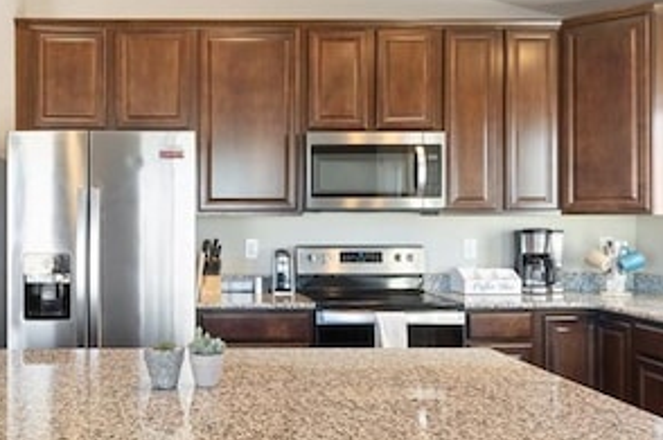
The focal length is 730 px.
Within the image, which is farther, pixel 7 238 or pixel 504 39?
pixel 504 39

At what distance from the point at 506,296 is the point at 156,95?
6.97 feet

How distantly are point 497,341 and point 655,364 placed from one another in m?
0.66

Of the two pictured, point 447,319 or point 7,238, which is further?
point 447,319

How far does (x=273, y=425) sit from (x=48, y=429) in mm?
442

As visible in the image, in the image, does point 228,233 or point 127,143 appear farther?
point 228,233

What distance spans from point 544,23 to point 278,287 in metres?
2.03

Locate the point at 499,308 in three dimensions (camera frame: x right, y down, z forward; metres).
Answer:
(0.80, 0.44, 3.84)

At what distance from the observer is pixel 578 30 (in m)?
4.18

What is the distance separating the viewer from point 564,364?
12.8 ft

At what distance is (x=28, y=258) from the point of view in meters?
3.11

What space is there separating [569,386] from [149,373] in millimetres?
1029

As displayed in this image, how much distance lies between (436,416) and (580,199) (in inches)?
113

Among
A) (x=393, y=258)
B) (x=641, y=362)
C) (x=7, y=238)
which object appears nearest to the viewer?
(x=7, y=238)

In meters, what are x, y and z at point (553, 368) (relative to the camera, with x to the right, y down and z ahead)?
(1.06, 0.73, 3.89)

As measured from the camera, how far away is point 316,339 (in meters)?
3.66

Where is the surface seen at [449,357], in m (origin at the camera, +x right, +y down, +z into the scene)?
(0.33, 0.41, 2.27)

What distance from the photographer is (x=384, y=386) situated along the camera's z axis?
72.2 inches

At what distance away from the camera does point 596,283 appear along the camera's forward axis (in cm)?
455

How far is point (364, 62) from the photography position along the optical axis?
4026 millimetres

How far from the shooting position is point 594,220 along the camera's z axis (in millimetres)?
4626

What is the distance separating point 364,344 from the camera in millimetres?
3669

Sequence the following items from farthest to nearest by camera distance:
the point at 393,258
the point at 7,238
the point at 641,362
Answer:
the point at 393,258, the point at 641,362, the point at 7,238
